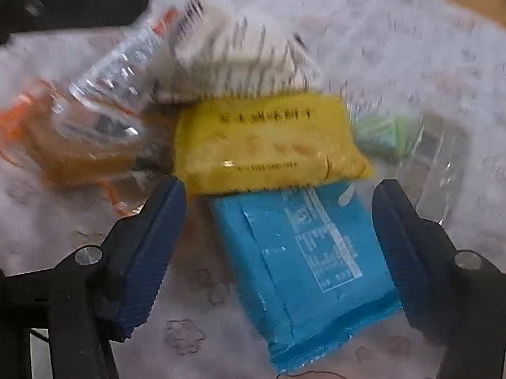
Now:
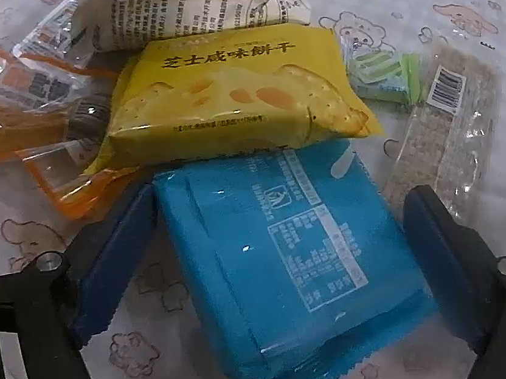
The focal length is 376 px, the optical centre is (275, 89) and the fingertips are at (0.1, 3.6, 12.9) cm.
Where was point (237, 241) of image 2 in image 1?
[276, 244]
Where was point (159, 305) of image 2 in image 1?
[205, 299]
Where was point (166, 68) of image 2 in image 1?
[221, 123]
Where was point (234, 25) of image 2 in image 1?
[269, 91]
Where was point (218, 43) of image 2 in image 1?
[258, 105]
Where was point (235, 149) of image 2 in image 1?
[275, 184]
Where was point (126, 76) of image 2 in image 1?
[186, 126]
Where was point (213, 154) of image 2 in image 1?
[259, 188]
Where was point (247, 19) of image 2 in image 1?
[278, 88]
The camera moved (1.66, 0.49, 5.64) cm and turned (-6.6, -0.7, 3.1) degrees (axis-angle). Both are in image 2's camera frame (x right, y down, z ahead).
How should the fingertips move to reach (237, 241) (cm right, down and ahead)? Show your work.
Same point in image 1: (276, 244)
Lens distortion: too large to triangulate
Depth by eye ≈ 10.4 cm
Right of the camera ≈ -1.1 cm
Down from the camera ≈ 4.5 cm
From the fingertips = (right, down, depth) − fingertips = (-1.1, 4.5, 10.4) − (0.1, 3.6, 12.9) = (-1.2, 0.9, -2.5) cm
Between the fingers? maybe
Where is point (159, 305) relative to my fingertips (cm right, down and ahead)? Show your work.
Same point in image 1: (205, 299)
Lens distortion: too large to triangulate
Depth by eye ≈ 12.2 cm
Right of the camera ≈ -4.5 cm
Down from the camera ≈ 8.3 cm
From the fingertips = (right, down, depth) − fingertips = (-4.5, 8.3, 12.2) − (0.1, 3.6, 12.9) = (-4.6, 4.7, -0.7) cm
Between the fingers? no
